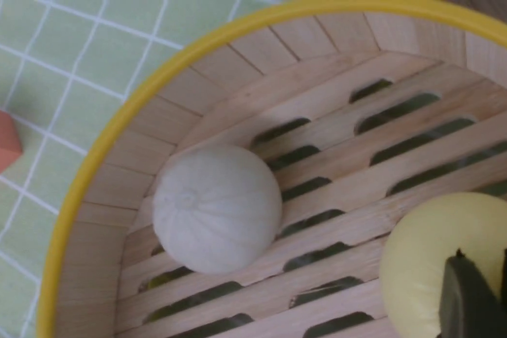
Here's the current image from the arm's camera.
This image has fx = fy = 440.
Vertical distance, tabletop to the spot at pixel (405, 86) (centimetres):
3
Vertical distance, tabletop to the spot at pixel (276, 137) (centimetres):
3
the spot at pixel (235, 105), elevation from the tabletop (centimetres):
4
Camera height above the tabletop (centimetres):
20
